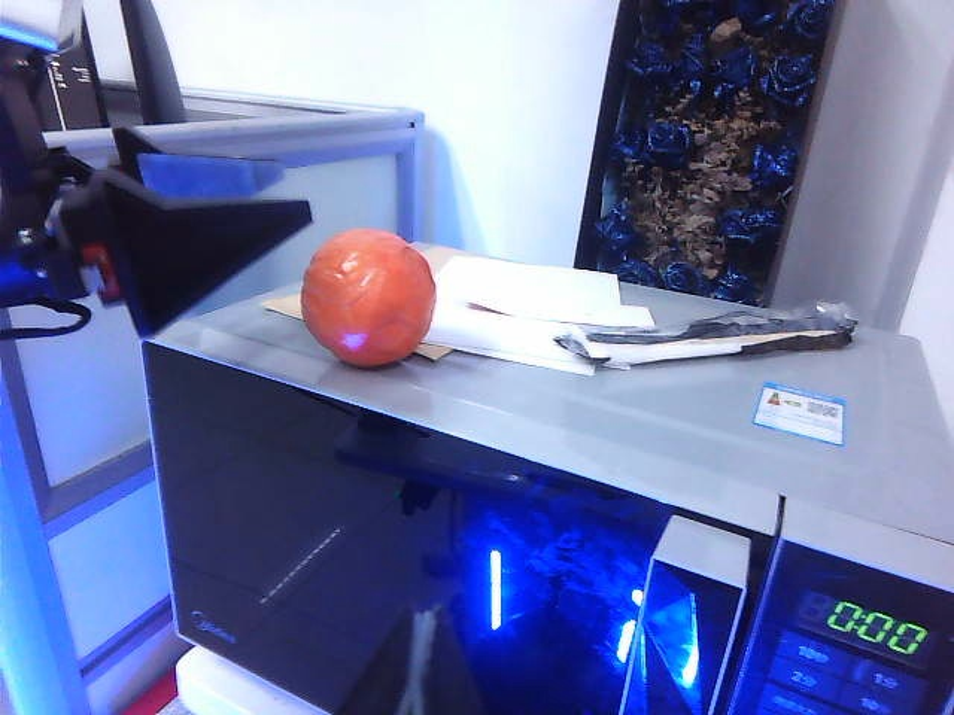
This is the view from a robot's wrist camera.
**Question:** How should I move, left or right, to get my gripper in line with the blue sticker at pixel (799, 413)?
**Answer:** right

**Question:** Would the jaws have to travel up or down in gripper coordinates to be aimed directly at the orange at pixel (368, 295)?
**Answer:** down

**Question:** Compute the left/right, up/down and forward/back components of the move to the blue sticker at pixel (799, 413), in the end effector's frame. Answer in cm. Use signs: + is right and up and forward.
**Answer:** 17.9, -14.4, 24.8

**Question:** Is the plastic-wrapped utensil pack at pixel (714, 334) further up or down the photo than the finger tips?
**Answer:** up

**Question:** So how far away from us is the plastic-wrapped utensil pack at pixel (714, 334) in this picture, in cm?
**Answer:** 45.5

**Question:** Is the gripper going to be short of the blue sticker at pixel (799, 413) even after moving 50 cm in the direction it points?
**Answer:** no

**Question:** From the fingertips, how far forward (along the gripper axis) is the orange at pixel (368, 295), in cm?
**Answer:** 25.5

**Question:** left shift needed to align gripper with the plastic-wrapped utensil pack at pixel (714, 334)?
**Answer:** no

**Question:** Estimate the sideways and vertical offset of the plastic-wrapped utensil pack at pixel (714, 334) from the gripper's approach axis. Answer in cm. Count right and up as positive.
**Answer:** 15.5, -14.4

